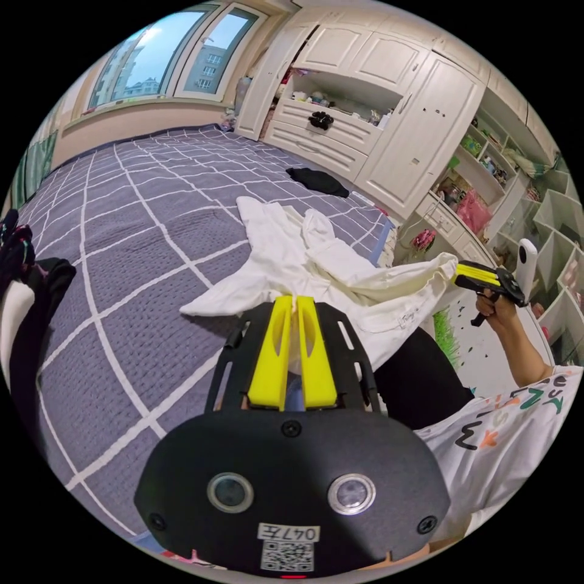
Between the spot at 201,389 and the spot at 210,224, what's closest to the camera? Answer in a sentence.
In the comparison between the spot at 201,389 and the spot at 210,224, the closer to the camera is the spot at 201,389.
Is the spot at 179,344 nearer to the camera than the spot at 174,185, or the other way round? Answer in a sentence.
In the comparison between the spot at 174,185 and the spot at 179,344, the closer to the camera is the spot at 179,344.
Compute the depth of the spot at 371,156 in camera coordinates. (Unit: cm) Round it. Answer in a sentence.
The camera sees the spot at 371,156 at a depth of 115 centimeters.
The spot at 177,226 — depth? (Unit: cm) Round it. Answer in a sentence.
The distance from the camera to the spot at 177,226 is 39 centimeters.
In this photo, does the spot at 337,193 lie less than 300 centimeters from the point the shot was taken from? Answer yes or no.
Yes.
